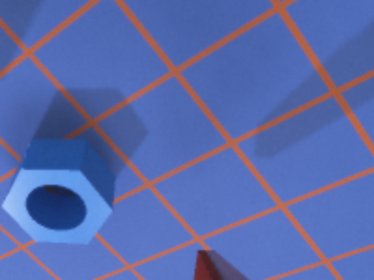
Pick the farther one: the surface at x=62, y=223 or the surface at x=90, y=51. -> the surface at x=62, y=223
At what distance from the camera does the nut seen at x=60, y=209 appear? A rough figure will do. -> 16cm
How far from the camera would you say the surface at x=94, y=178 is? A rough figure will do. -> 14cm
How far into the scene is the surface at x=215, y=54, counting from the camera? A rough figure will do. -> 13cm
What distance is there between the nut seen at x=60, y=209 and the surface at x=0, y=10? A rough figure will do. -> 7cm
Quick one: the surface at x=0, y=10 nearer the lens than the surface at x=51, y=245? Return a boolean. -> true
